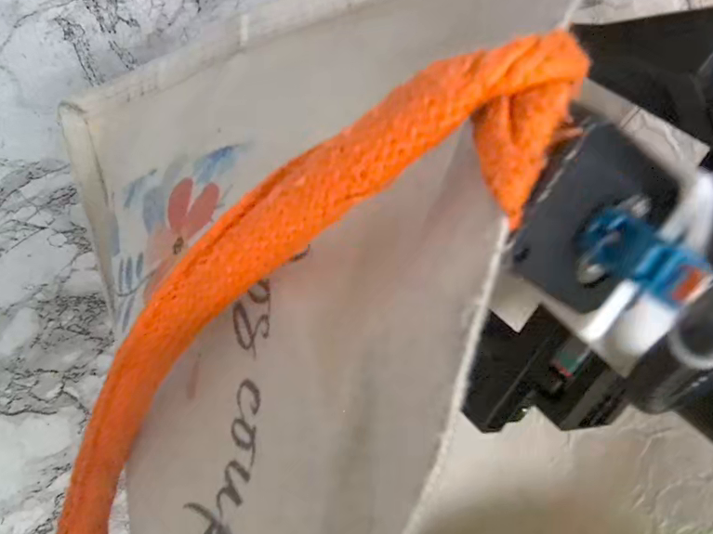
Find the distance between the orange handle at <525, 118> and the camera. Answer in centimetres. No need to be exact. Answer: 9cm
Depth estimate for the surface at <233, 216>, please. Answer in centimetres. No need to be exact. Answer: 11cm
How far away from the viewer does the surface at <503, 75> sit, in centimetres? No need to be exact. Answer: 9cm
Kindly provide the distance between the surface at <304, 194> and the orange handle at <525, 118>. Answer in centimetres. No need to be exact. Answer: 3cm
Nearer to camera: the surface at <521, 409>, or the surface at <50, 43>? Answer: the surface at <521, 409>
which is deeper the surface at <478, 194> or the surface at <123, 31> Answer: the surface at <123, 31>
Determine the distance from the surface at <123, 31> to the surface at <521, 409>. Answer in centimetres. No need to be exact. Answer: 37cm
